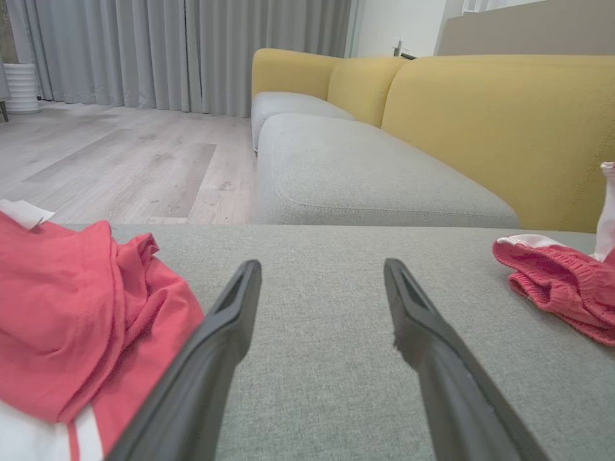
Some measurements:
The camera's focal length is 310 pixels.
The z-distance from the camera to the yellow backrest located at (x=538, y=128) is 27.8 in.
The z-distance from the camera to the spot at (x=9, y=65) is 88.6 in.
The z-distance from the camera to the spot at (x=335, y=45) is 129.1 in.
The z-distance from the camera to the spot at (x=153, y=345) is 6.7 in.
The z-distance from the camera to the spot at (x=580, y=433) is 6.5 in.
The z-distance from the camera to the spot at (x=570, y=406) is 7.1 in.
